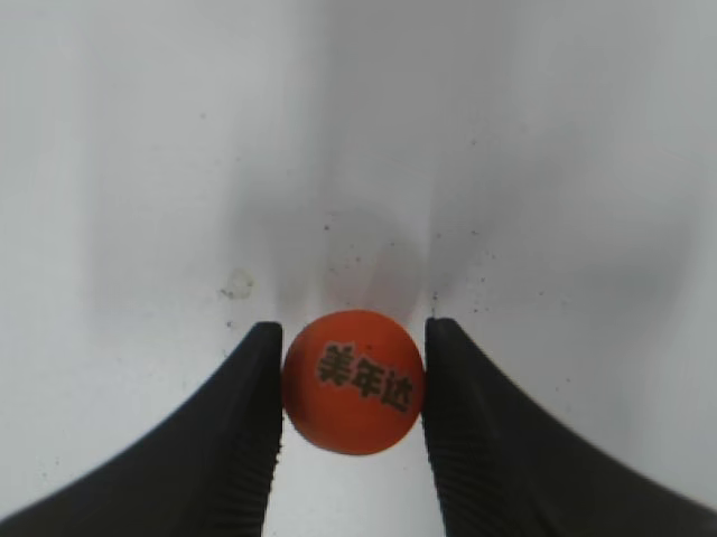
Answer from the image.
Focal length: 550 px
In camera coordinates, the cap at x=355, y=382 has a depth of 4.1 inches.
